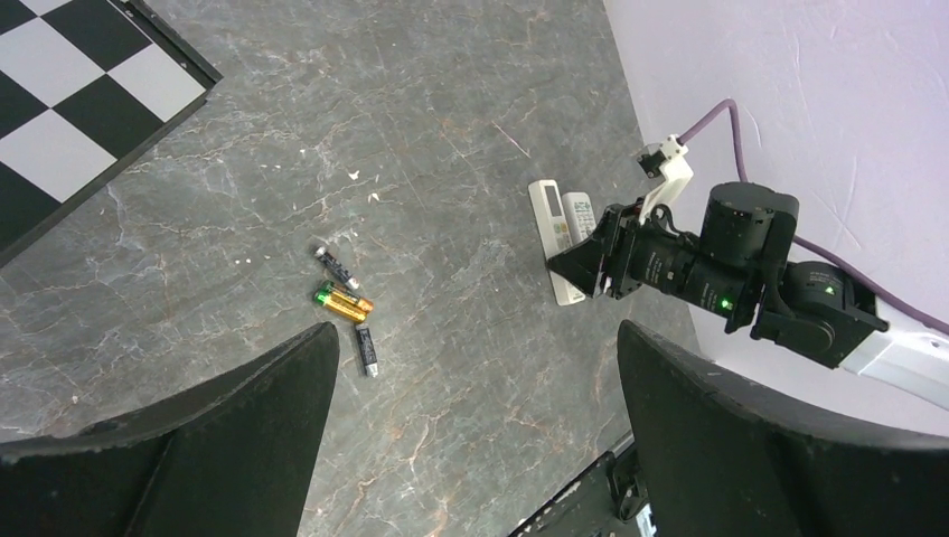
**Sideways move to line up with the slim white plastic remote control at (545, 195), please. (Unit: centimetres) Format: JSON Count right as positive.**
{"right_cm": 7.9}

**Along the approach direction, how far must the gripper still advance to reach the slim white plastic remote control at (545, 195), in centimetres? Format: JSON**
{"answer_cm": 35.2}

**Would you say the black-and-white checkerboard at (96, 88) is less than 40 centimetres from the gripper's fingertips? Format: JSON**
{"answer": true}

